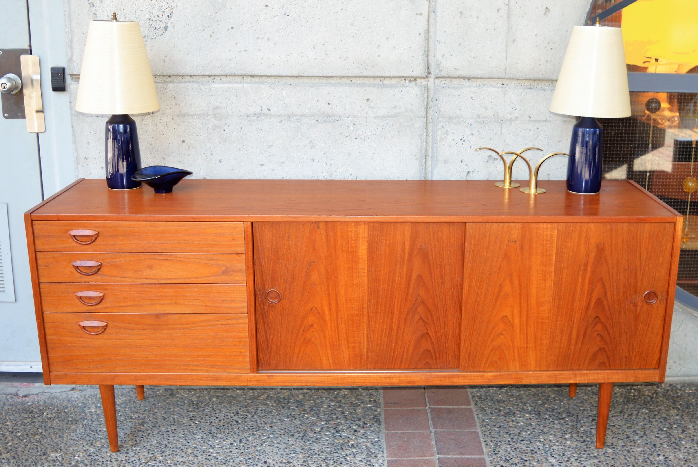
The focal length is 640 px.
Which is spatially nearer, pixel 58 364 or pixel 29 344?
pixel 58 364

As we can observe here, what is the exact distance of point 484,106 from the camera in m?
2.61

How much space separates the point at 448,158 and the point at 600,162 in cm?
59

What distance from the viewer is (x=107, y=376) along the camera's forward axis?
226cm

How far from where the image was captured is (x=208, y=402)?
2709 millimetres

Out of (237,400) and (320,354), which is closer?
(320,354)

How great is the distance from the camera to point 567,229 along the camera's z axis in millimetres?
2129

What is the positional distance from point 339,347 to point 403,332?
0.23 metres

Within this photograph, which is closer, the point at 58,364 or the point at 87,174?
the point at 58,364

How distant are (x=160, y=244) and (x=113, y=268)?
19 centimetres

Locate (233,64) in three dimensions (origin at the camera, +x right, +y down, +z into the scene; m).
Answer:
(-0.46, -0.67, 2.56)

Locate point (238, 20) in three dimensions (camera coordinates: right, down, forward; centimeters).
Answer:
(-43, -83, 252)

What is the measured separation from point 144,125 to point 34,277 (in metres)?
0.79

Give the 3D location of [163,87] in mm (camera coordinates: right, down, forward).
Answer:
(-743, -588, 2588)

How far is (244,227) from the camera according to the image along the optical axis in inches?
83.4

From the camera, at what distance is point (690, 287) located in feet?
9.18

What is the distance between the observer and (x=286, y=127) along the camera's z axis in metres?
2.62

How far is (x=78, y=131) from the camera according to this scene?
2635 mm

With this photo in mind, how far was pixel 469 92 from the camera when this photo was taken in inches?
102

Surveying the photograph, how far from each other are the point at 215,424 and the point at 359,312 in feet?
2.68

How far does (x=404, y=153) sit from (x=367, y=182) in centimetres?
20
